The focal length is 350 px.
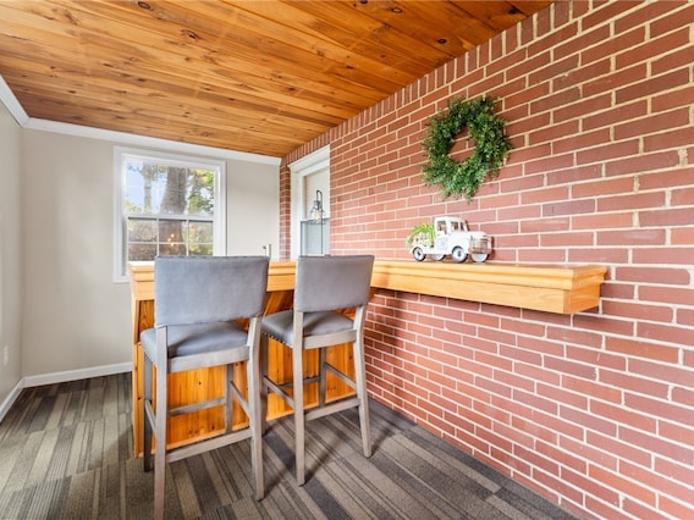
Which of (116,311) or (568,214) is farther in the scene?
(116,311)

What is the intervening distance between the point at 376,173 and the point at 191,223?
217cm

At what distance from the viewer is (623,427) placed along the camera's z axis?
4.73 feet

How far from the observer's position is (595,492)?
5.02ft

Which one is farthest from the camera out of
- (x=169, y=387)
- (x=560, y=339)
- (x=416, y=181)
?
(x=416, y=181)

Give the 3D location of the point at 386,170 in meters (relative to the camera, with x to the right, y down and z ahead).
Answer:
(0.29, -0.66, 2.61)

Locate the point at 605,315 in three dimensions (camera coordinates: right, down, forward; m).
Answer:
(1.06, 0.23, 1.49)

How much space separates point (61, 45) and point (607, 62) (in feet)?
8.67

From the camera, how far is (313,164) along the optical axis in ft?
12.1

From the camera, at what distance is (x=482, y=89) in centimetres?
194

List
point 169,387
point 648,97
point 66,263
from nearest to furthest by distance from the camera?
point 648,97 → point 169,387 → point 66,263

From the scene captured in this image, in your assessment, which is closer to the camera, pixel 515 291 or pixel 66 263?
pixel 515 291

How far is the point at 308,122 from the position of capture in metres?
3.06

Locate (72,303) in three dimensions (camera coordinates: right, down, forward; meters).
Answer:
(-2.47, 0.39, 3.11)

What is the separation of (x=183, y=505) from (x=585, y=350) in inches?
75.7

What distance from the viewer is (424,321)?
2.32 m

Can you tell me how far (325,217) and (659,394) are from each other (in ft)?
8.95

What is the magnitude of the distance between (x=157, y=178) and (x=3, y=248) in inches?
56.2

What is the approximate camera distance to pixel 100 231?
3.23m

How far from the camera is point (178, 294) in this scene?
1429 mm

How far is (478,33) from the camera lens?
183 centimetres

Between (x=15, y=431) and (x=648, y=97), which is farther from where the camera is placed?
(x=15, y=431)

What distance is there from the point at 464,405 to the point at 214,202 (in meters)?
3.15
